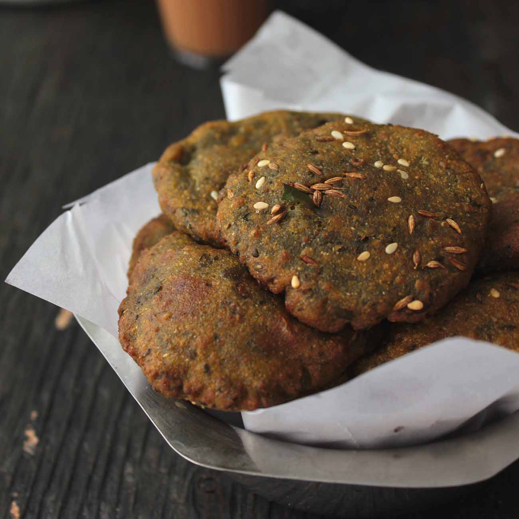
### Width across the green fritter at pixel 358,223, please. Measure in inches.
2.6

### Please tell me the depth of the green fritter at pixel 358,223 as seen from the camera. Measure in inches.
9.6

